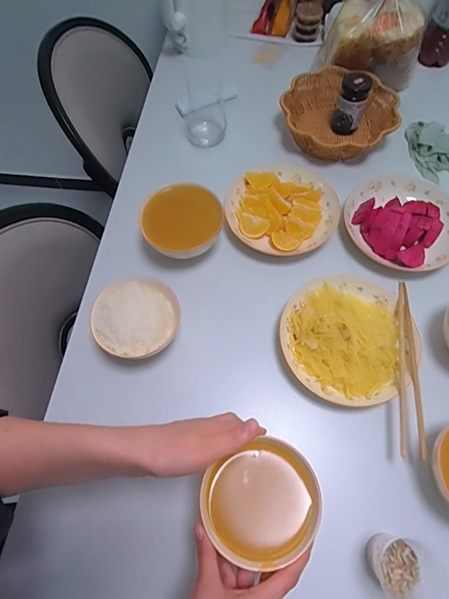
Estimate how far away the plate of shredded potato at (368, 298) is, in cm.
54.4
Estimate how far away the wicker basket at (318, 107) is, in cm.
74.2
